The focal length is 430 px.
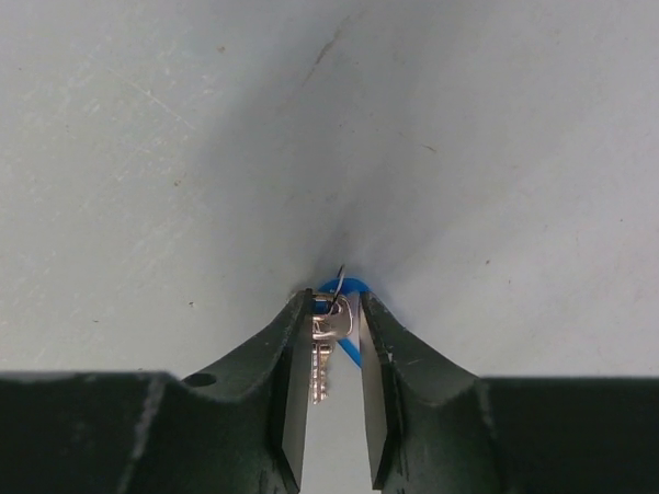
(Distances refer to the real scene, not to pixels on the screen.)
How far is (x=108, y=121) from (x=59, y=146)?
0.016 meters

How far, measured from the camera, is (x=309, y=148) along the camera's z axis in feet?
0.456

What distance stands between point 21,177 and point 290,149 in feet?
0.264

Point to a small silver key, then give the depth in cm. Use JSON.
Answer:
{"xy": [324, 352], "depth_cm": 16.5}

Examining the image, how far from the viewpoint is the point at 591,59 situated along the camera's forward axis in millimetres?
142

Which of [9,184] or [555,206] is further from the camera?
[555,206]

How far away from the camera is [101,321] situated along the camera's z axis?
15.1 centimetres

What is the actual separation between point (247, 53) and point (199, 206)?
0.163 feet

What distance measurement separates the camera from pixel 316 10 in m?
0.124

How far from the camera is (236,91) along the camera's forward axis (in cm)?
12.9

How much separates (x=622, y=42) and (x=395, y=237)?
0.330 feet

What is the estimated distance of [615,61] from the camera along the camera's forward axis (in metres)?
0.144

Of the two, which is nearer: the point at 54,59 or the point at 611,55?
the point at 54,59

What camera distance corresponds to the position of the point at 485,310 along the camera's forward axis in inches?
6.92

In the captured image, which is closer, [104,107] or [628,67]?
[104,107]

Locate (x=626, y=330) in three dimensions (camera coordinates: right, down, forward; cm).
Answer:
(13.8, 3.9, 19.4)

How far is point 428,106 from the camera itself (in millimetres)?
140

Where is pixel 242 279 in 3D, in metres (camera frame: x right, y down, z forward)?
(-0.031, 0.012, 0.153)
